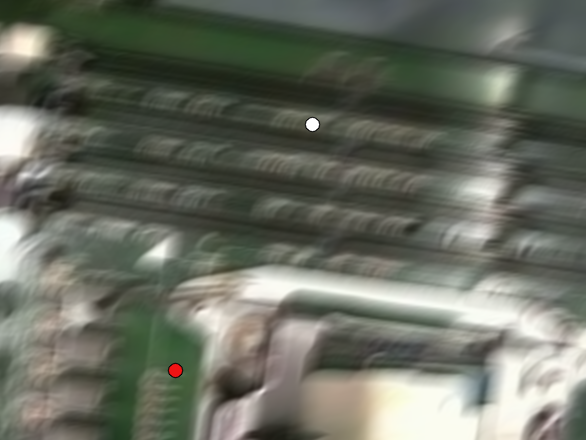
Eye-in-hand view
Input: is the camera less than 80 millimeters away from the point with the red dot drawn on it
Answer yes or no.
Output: no
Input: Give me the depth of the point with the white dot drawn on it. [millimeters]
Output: 169
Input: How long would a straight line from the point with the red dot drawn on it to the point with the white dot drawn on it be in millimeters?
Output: 63
